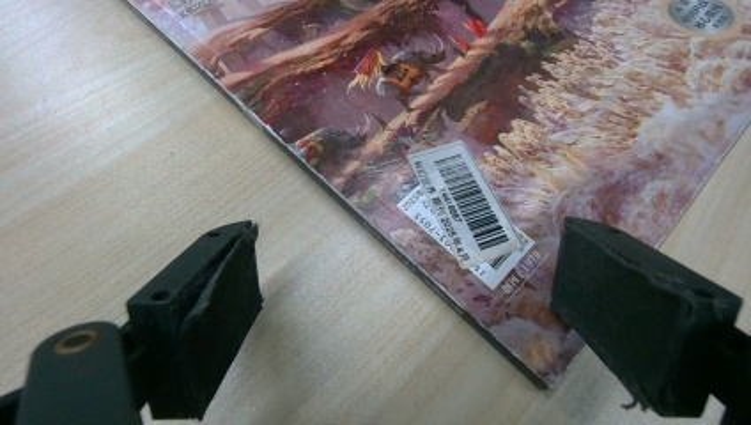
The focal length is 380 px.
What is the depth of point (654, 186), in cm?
11.6
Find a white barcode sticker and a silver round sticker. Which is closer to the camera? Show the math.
White barcode sticker: at (468, 211), depth ≈ 11.2 cm
Silver round sticker: at (716, 22), depth ≈ 15.5 cm
Depths: 11.2 < 15.5
Closer: white barcode sticker
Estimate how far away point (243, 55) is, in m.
0.142
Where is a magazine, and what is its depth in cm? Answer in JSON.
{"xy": [484, 117], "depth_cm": 12.9}
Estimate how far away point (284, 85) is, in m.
0.135
